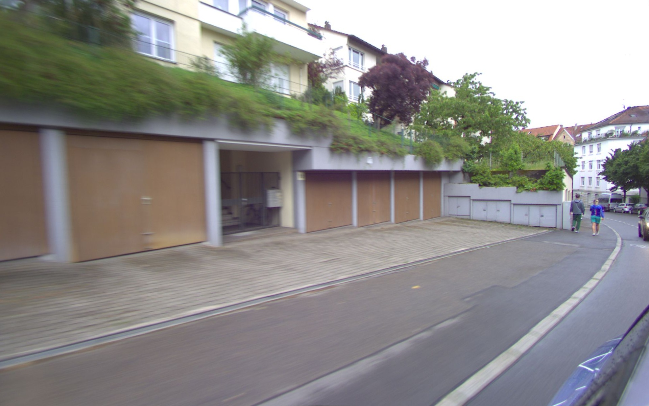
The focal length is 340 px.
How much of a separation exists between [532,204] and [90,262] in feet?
63.4

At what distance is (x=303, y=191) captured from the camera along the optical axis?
11.3 meters

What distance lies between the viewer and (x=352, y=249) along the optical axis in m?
8.52

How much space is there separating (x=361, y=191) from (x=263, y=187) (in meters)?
4.55

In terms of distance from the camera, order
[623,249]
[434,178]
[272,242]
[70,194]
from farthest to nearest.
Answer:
[434,178], [623,249], [272,242], [70,194]

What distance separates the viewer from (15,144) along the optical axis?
18.3 ft

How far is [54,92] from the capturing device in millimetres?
5537

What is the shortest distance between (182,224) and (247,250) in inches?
62.5

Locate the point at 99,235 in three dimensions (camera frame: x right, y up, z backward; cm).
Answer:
(-426, -67, -649)

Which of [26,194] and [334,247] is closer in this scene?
[26,194]

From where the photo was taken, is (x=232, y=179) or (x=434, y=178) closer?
(x=232, y=179)

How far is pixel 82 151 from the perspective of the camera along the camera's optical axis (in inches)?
247

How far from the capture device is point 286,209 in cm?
1159

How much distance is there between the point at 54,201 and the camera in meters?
5.92

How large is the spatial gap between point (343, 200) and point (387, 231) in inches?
79.7

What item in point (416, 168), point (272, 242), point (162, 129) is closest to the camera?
point (162, 129)

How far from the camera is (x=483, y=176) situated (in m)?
19.0

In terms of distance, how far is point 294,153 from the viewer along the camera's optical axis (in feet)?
36.7

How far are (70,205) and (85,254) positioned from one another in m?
0.92

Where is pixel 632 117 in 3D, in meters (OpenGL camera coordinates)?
(62.84, 15.88, -67.55)

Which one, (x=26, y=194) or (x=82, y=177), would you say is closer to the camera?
(x=26, y=194)

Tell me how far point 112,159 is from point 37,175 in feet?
3.92

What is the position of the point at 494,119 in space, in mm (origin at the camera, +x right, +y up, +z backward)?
(10909, 4823, -21058)
